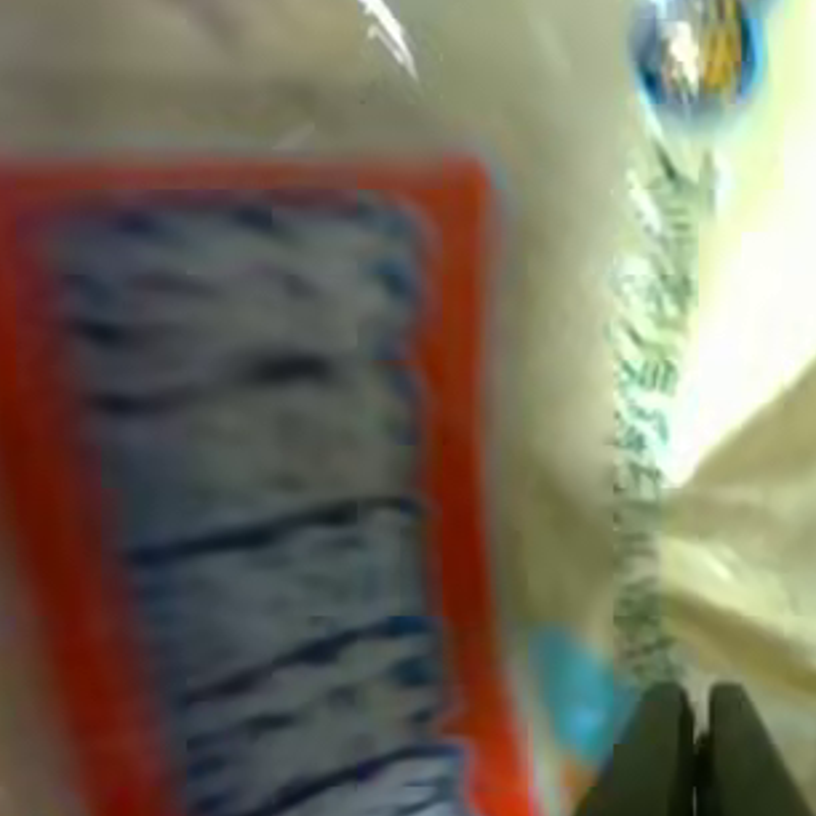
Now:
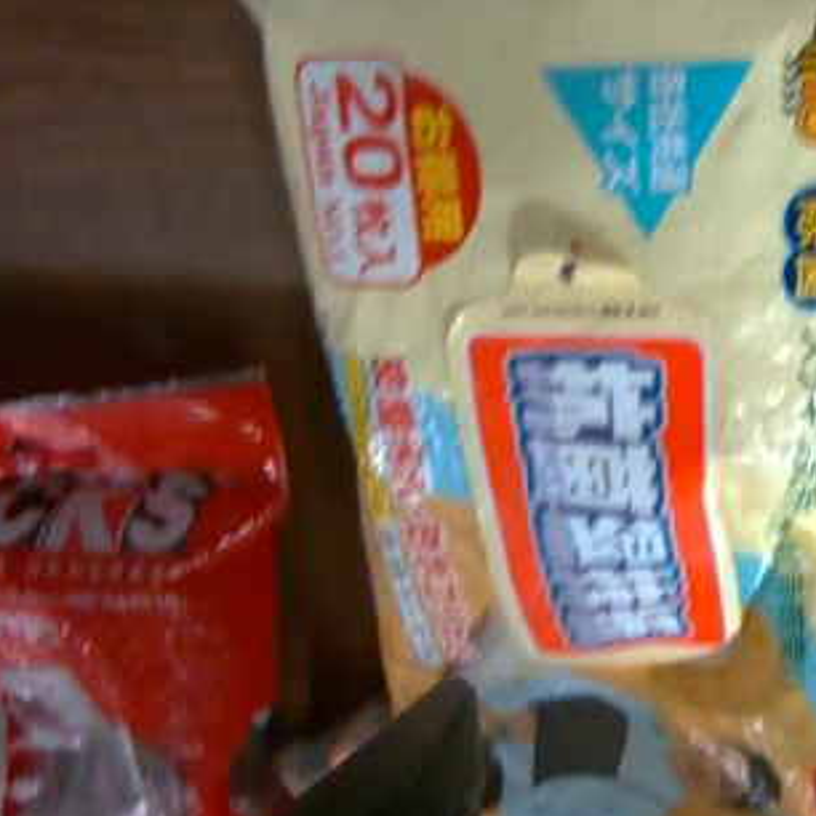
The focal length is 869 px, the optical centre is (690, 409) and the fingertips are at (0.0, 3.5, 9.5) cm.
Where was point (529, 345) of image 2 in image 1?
[85, 190]
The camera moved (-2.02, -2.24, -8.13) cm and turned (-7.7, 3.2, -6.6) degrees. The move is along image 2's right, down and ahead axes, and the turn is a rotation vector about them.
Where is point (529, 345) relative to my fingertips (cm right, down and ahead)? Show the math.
Same point in image 1: (85, 190)
Lens distortion: small
Without the rotation = (85, 190) rotated by (7.7, -3.2, 6.6) degrees = (15, -31)
Shift in x = 15 - 529 = -514 px
Pixels from centre = 15 - 690 = -675 px
Depth = (focal length · move right - pixels from centre · move ahead) / shift = (869 · (-2.02) - (-675) · (-8.13)) / (-514) = (-1755.38 - 5487.75) / (-514) = -7243.13 / (-514) = 14.1 cm
Right of the camera = (x - centre x) · depth / focal length = (529 - 690) · 14.1 / 869 = -2.6 cm
Down from the camera = (y - centre y) · depth / focal length = (345 - 409) · 14.1 / 869 = -1.0 cm
Offset = (right, down, depth) - fingertips = (-2.6, -1.0, 14.1) - (0.0, 3.5, 9.5) = (-2.6, -4.5, 4.6) cm
Would closing now pinch that exact spot? no
